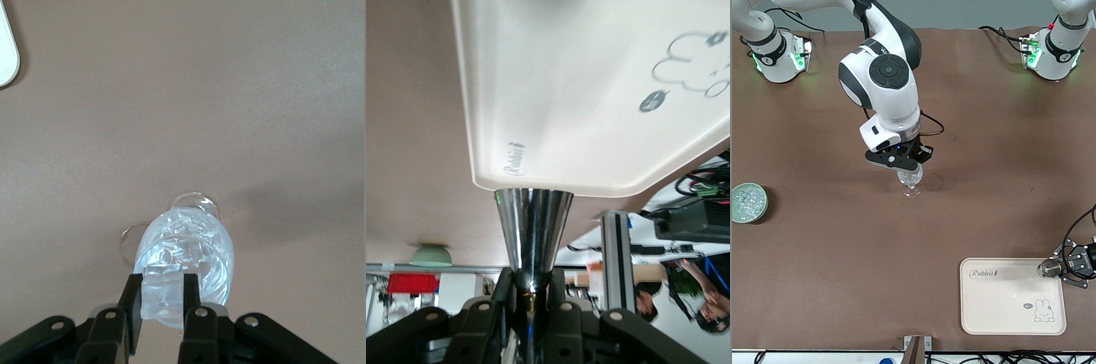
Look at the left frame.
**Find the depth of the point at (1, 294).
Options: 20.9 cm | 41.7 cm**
41.7 cm

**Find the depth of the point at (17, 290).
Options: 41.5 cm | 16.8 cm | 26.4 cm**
41.5 cm

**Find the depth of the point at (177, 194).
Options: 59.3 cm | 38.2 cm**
38.2 cm

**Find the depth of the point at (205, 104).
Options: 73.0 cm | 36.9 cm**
36.9 cm

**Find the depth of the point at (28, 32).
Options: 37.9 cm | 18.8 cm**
37.9 cm

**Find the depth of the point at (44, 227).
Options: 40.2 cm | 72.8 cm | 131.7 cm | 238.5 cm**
40.2 cm

